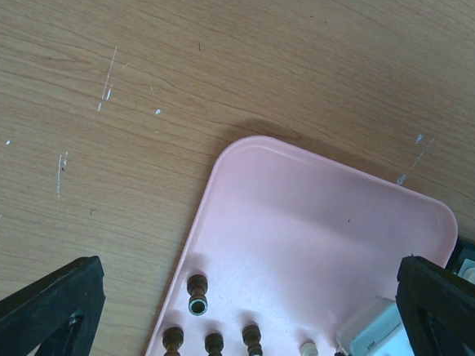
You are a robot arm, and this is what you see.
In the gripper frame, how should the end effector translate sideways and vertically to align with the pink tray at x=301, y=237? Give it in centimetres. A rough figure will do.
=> 4 to the right, then 10 down
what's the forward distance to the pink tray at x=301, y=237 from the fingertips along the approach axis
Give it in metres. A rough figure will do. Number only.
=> 0.14
